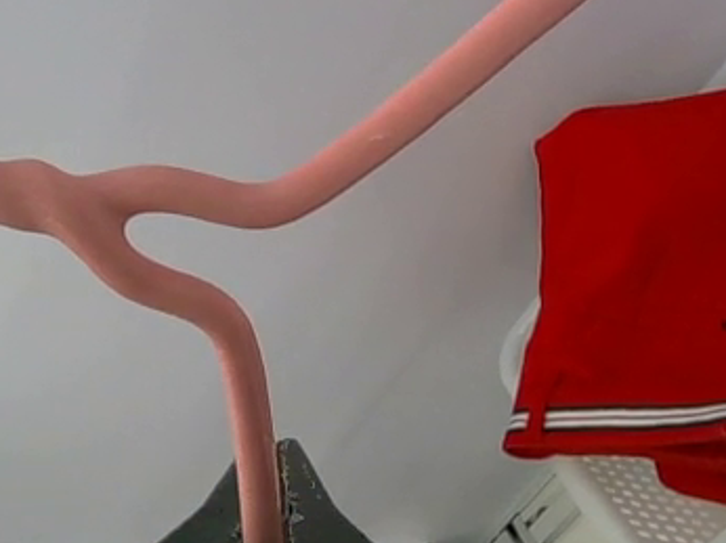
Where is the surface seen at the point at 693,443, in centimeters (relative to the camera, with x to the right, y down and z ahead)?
(18.3, 9.6, 46.7)

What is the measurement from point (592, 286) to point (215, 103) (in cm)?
27.8

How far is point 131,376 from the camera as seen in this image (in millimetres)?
613

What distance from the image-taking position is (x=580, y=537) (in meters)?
0.645

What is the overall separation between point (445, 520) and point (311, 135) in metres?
0.401

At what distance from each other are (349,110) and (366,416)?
262 mm

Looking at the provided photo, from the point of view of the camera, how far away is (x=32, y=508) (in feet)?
2.120

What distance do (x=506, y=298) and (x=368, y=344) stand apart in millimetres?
117

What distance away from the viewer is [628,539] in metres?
0.484

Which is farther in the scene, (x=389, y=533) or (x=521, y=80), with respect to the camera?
(x=389, y=533)

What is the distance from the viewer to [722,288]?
534 mm

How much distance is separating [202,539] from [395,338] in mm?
571

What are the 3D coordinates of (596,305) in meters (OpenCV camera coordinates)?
(0.155, 0.023, 0.564)

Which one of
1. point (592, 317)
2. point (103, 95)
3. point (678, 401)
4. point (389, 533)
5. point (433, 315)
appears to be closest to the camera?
point (678, 401)

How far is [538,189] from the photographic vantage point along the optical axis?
63.4 cm

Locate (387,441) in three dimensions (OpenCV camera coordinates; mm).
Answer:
(20, 147, 708)

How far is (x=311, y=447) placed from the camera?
690 millimetres

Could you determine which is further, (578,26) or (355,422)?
(355,422)

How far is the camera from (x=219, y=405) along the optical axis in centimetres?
64.6

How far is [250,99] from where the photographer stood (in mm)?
546

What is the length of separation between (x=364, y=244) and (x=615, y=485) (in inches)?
9.48

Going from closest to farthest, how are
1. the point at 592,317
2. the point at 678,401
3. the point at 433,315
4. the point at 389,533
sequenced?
the point at 678,401, the point at 592,317, the point at 433,315, the point at 389,533

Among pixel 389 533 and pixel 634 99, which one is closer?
pixel 634 99
